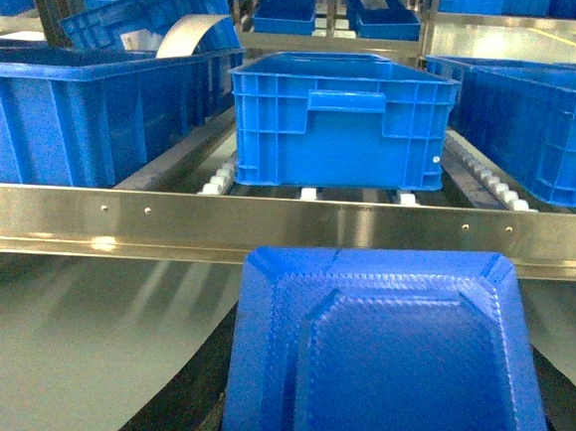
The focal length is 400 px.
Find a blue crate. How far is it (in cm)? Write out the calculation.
Position in the image: (361, 341)
Endpoints: (234, 339), (527, 339)
Span in pixels = 527 - 234 = 293 px
True span ~ 4.8 cm
Distance from the camera = focal length * true span / span in pixels = 400 * 4.8 / 293 = 6.6 cm
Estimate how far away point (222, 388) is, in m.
0.066
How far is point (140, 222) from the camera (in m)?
0.522
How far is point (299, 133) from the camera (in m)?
0.558
